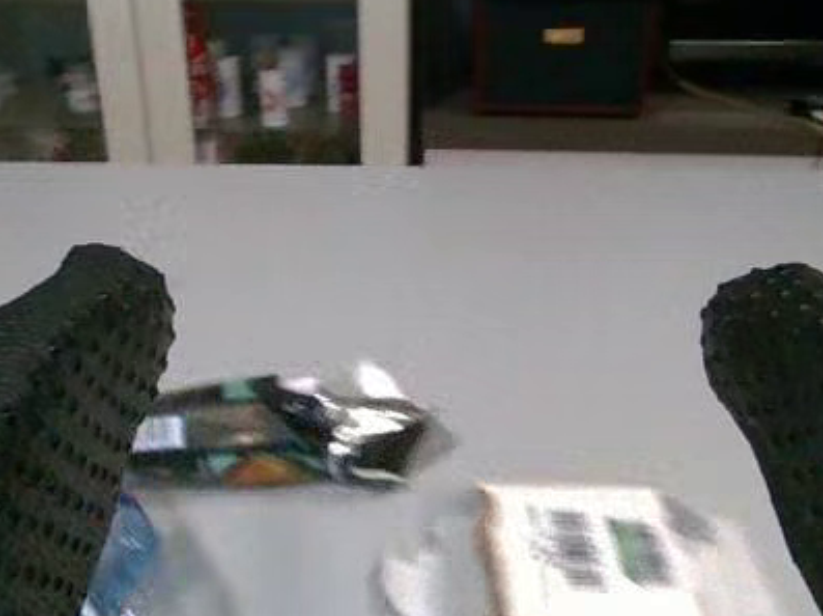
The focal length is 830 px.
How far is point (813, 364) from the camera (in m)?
0.08
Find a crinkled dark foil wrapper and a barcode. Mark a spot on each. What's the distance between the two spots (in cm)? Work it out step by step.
Crinkled dark foil wrapper: pixel (272, 434), depth ≈ 28.9 cm
Barcode: pixel (571, 548), depth ≈ 23.3 cm
Offset across the image ≈ 9.3 cm
Depth offset = 28.9 − 23.3 = 5.6 cm
Distance = √(offset across the image² + depth offset²) = √(9.3² + 5.6²) = 10.9 cm
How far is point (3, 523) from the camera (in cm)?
6.2
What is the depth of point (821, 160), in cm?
102.5
